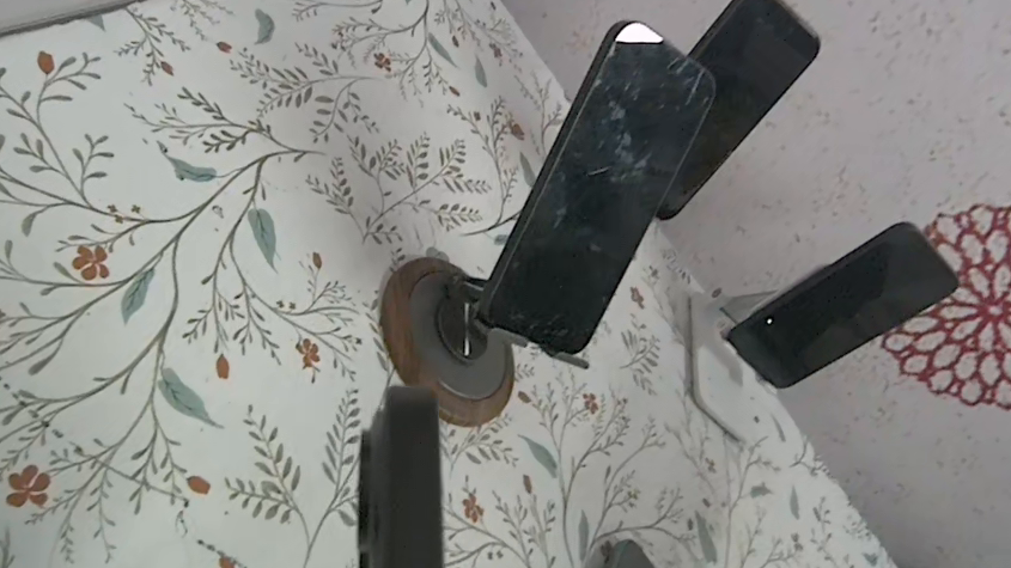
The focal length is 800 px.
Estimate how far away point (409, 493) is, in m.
0.084
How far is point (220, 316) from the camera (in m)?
0.363
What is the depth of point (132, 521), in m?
0.298
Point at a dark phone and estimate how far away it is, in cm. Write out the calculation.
Position in the image: (889, 279)
Edges: (818, 269), (862, 343)
Span in the image = √((862 − 818)² + (343 − 269)²) = 86 px
Real span ≈ 6.5 cm
Distance = focal length × real span / span in the image = 800 × 6.5 / 86 = 60.5 cm
